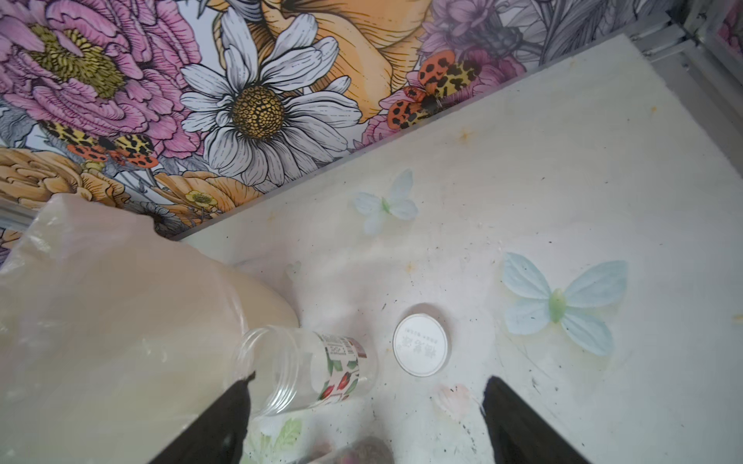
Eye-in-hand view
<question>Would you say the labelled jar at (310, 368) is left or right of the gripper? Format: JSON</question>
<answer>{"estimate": "left"}</answer>
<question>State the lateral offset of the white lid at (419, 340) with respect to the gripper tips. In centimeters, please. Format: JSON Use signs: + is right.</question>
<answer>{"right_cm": 6.1}</answer>
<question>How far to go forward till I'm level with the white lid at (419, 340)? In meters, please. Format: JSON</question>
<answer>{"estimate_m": 0.160}</answer>
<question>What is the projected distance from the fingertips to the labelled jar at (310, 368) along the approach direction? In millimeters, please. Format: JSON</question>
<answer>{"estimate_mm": 91}</answer>
